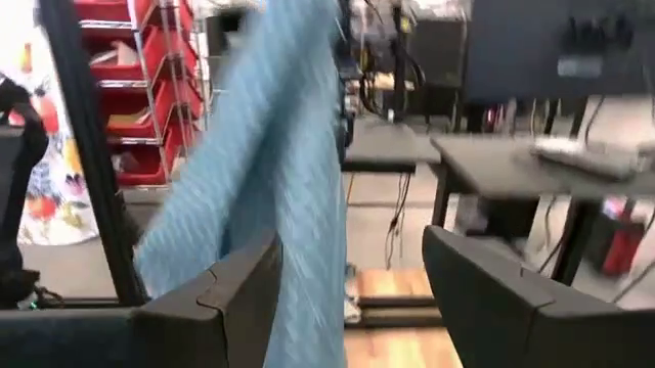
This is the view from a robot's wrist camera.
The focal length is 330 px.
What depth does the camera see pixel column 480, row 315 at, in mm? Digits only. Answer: 75
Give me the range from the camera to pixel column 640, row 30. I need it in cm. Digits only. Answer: 84.8
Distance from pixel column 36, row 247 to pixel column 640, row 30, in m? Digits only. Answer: 3.306
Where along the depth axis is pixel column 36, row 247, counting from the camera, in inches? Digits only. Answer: 91.0
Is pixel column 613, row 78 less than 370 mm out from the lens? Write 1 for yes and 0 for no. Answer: 0
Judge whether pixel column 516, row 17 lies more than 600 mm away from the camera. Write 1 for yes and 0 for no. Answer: 1
